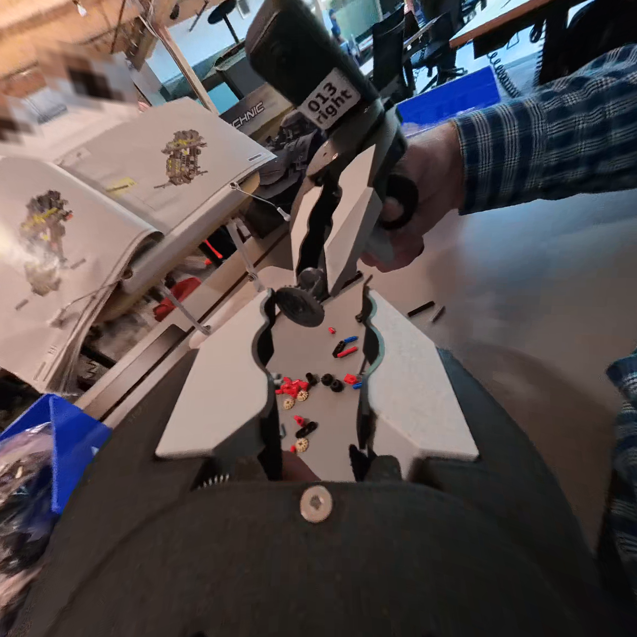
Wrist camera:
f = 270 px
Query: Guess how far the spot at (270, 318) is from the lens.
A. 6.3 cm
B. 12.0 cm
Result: B. 12.0 cm
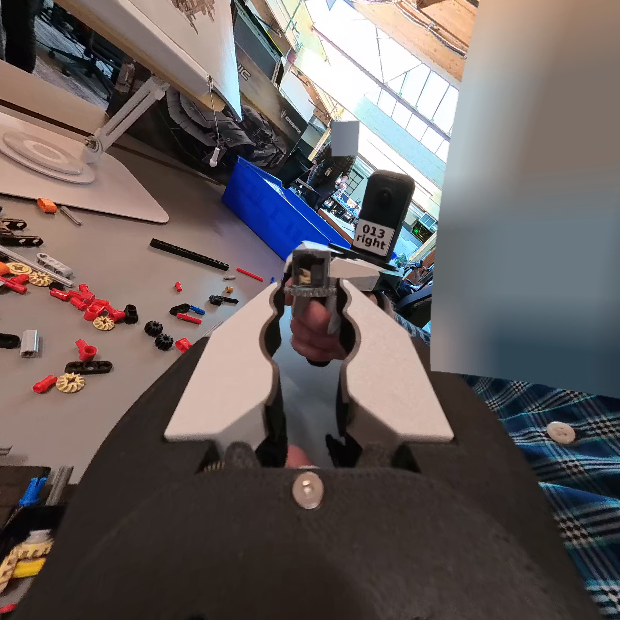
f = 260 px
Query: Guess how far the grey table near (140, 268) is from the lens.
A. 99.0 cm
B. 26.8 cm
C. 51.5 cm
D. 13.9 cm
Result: B. 26.8 cm
